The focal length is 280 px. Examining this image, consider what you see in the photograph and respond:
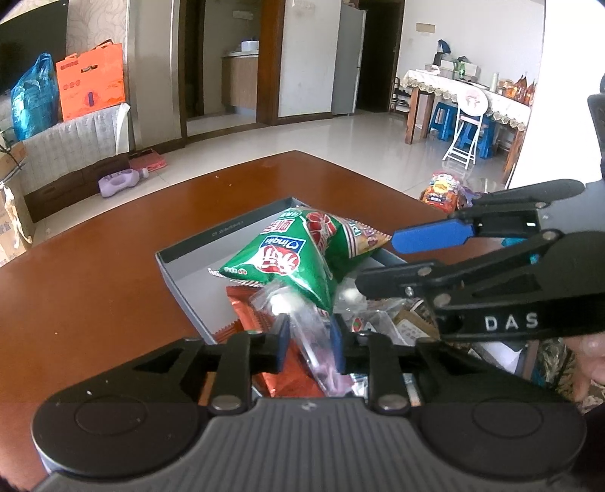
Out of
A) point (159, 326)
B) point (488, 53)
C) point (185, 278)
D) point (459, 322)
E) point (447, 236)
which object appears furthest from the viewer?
point (488, 53)

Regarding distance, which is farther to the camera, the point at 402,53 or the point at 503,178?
the point at 402,53

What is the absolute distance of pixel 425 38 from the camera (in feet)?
10.810

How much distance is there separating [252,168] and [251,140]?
1.925m

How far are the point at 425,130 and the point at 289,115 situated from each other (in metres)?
1.662

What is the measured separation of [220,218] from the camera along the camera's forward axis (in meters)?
0.360

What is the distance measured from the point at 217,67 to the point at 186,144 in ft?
5.703

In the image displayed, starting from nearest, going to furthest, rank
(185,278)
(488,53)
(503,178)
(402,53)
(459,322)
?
1. (459,322)
2. (185,278)
3. (503,178)
4. (488,53)
5. (402,53)

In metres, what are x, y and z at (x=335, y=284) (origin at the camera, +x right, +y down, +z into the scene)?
(0.022, 0.026, 0.217)

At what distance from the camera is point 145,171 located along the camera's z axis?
1469mm

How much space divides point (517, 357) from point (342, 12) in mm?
3742

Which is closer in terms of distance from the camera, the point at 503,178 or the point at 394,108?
the point at 503,178

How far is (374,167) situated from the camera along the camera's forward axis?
76.88 inches

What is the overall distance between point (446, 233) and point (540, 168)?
118.5 centimetres

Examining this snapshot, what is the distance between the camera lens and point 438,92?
2084mm

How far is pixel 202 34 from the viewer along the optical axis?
2526 millimetres

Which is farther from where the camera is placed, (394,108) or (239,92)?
(394,108)

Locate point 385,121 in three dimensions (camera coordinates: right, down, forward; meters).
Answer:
(1.096, -1.827, 3.540)

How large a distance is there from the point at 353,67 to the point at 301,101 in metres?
1.079

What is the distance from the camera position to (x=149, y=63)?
4.719ft

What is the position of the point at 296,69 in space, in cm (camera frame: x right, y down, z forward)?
(-11.1, -190.1, 249.7)

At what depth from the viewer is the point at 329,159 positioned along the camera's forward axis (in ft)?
6.493

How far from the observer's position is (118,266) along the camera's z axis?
0.270m
